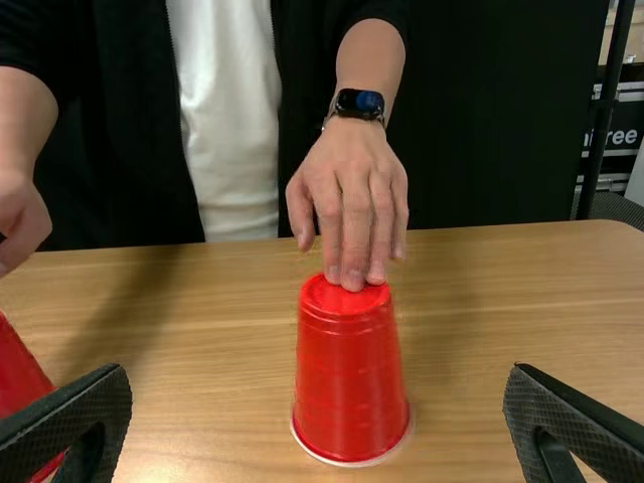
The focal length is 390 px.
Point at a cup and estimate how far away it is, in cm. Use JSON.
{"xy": [352, 418], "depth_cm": 25.3}
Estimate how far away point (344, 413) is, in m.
0.25
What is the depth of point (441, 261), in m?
0.53
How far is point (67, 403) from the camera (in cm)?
7.3
